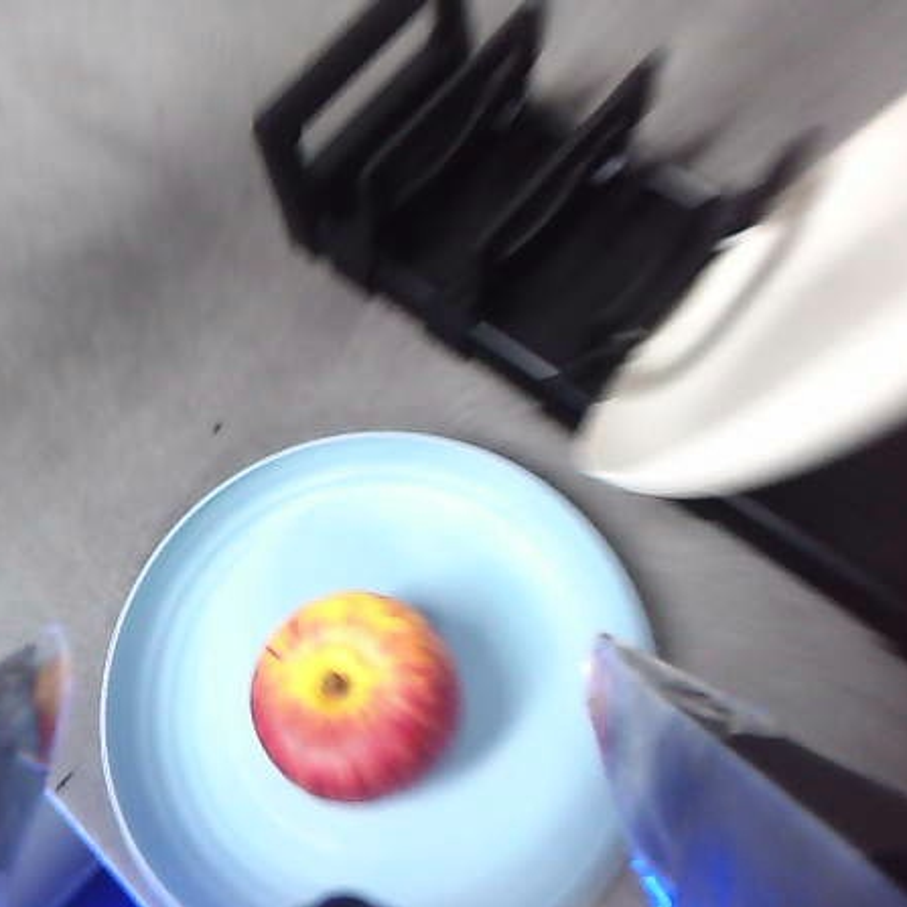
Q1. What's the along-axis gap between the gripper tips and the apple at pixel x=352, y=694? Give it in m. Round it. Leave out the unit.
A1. 0.12

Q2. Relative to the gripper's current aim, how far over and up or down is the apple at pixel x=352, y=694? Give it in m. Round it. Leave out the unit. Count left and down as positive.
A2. (-0.01, +0.09)

